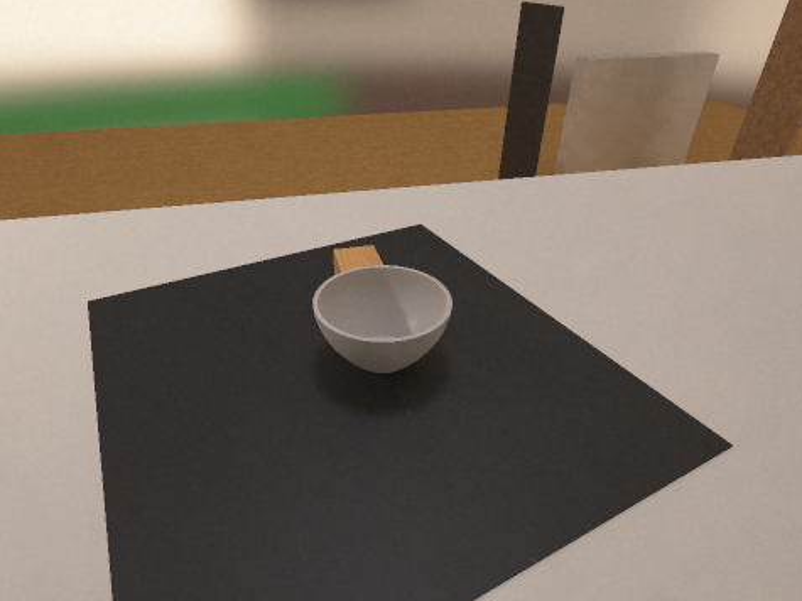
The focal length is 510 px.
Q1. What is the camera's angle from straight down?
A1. 57°

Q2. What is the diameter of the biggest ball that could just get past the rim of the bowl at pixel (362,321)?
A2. 9.6 centimetres

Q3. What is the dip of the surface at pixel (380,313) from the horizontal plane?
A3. 54°

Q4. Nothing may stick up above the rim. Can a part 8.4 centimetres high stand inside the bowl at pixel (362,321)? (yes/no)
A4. no

